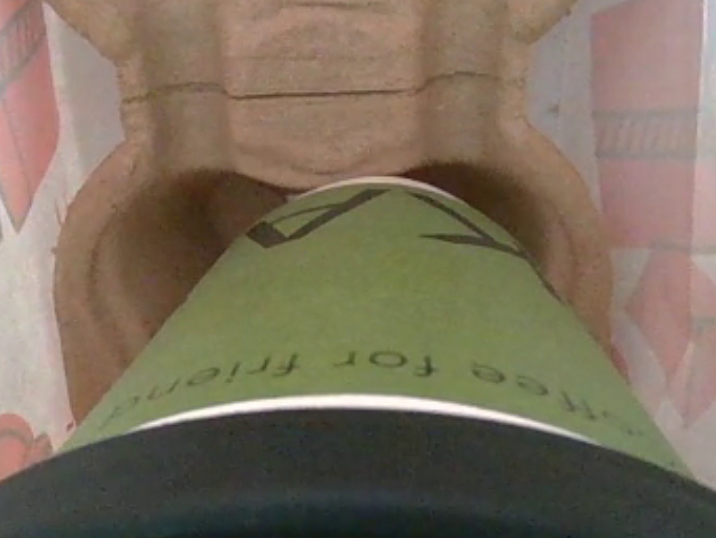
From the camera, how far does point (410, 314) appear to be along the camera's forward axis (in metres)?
0.080

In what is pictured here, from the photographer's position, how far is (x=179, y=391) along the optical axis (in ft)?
0.224

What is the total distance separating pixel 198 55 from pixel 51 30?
4.1cm

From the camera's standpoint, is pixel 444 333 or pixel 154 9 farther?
pixel 154 9

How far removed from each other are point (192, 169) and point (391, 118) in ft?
0.126

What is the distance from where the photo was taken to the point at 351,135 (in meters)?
0.150

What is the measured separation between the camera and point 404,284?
8.9 cm

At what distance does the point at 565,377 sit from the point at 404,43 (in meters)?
0.086

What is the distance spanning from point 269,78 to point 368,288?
0.237 ft

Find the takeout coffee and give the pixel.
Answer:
(364, 339)

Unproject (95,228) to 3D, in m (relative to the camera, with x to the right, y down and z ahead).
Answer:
(-0.049, -0.008, 0.153)

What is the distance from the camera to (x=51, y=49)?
0.171 meters

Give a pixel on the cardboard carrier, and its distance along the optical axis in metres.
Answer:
(301, 3), 0.144 metres

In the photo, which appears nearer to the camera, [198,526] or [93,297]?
[198,526]

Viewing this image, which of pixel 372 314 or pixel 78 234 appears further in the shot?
pixel 78 234

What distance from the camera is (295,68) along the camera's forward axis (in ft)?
0.481

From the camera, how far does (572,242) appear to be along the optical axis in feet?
0.532

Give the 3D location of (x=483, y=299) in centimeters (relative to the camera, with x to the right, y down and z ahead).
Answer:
(1.4, 0.3, 8.9)

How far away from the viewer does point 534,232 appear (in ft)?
0.535
